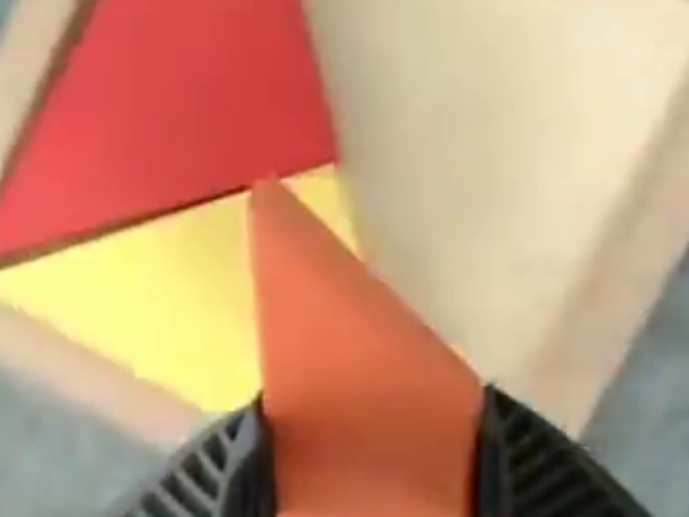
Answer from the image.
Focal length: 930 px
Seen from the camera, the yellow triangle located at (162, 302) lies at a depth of 16.8 centimeters.
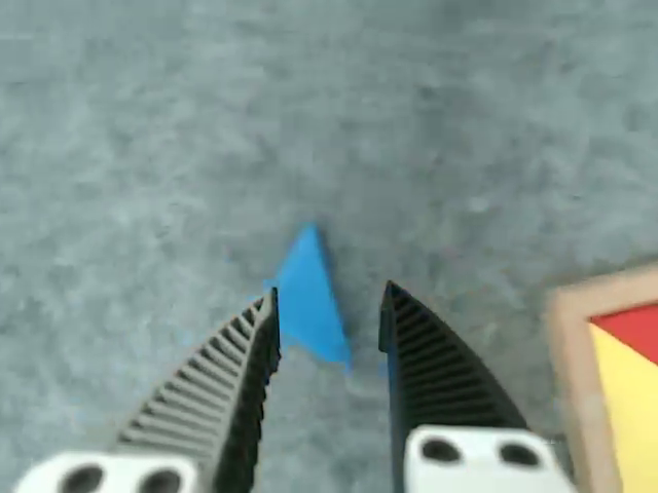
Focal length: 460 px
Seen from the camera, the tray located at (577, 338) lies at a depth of 14.8 centimeters.
